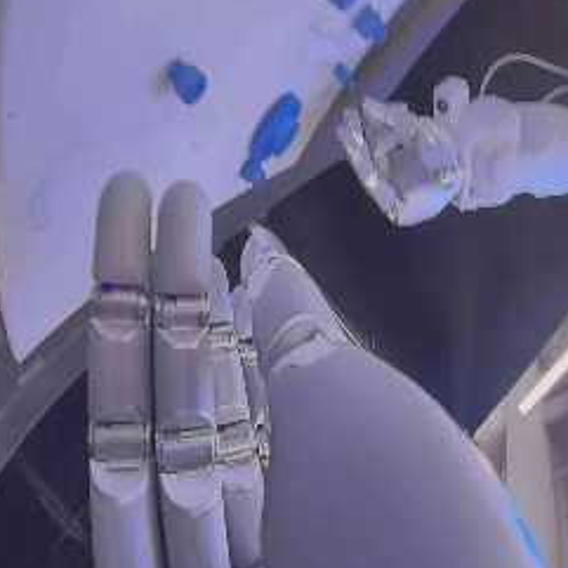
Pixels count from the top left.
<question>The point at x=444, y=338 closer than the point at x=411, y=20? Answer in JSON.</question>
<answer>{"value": false}</answer>
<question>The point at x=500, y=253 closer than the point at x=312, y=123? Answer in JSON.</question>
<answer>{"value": false}</answer>
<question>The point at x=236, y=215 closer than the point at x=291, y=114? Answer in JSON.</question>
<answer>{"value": false}</answer>
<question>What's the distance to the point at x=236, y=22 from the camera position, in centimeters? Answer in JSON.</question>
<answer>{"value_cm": 15.9}</answer>
